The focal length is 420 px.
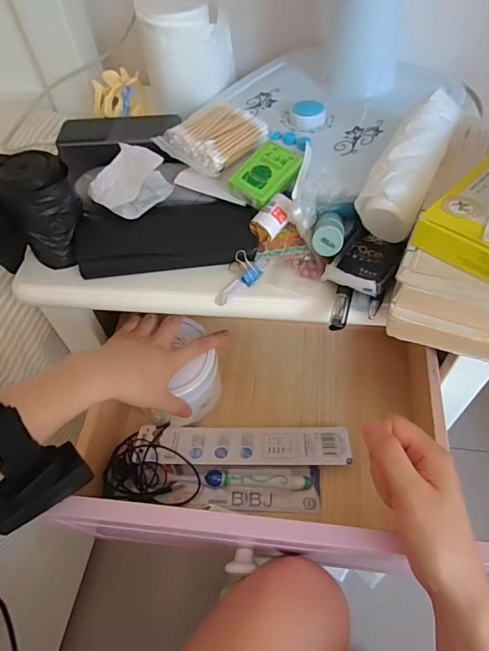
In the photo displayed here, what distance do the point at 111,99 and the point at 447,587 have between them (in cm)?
58.3

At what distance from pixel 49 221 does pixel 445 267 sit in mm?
326

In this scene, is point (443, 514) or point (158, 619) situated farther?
point (158, 619)

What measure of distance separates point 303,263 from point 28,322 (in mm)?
307

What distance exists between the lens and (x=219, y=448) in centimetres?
46.3

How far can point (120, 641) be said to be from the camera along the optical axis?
2.150ft

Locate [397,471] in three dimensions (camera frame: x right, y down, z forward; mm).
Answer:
(96, 92, 256)

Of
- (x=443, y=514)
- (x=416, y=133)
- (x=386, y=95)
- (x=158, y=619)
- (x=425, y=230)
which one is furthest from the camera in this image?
(x=158, y=619)

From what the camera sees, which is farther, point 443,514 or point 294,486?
point 294,486

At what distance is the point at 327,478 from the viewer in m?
0.456

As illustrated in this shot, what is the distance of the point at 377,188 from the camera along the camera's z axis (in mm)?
344

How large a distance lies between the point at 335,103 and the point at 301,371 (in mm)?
320

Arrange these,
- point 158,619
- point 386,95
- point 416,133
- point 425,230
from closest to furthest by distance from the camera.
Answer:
point 425,230 → point 416,133 → point 386,95 → point 158,619

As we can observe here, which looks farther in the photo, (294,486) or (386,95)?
(386,95)

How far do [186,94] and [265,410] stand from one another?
14.95 inches

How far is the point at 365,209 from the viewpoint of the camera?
1.175ft

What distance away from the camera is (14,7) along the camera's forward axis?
20.94 inches

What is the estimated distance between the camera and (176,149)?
1.377 feet

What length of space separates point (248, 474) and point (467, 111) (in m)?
0.538

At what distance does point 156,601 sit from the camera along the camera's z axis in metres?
0.702

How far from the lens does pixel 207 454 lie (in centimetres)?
45.9

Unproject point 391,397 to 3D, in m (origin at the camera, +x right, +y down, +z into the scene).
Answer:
(0.176, 0.087, 0.493)

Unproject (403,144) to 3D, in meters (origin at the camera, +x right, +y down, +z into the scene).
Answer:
(0.134, -0.152, 0.358)
